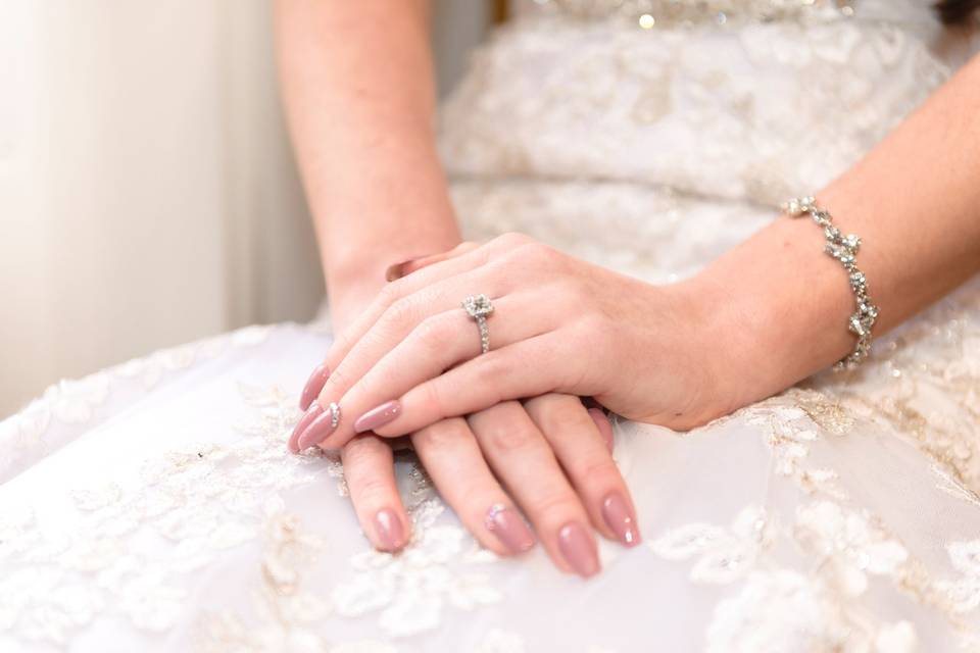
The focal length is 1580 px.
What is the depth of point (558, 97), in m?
0.761
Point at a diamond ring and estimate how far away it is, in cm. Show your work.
Position in the image: (480, 315)
Opposite edges: (475, 295), (487, 351)
Apparent size = √((487 − 475)² + (351 − 295)²) = 57 px
Actual size ≈ 2.0 cm
Depth = focal length × actual size ÷ apparent size = 1580 × 2.0 ÷ 57 = 55.4 cm
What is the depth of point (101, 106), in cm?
73.5
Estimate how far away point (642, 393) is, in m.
0.555
